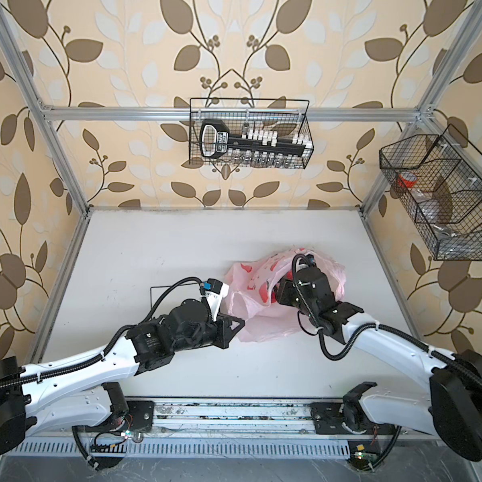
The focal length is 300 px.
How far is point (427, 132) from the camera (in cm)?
89.5
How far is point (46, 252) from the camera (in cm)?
101.9
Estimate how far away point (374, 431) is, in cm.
72.9
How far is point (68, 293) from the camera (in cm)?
99.9
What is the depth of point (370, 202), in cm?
120.8
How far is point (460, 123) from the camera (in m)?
0.801
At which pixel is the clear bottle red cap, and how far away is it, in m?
(438, 215), 0.813 m
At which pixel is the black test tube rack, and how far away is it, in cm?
(253, 146), 86.6 cm
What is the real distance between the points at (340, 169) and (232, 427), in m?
0.937
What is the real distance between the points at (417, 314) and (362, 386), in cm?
44.8
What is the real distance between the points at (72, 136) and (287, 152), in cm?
72.7
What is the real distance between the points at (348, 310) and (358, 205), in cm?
77.4
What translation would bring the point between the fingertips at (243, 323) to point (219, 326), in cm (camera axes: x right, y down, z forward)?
-6.4, -1.8, -8.4
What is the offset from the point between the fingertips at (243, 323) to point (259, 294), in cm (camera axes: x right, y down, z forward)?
5.9, -5.3, 10.9
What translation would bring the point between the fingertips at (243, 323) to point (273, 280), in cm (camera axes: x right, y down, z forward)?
8.7, -9.7, 6.3
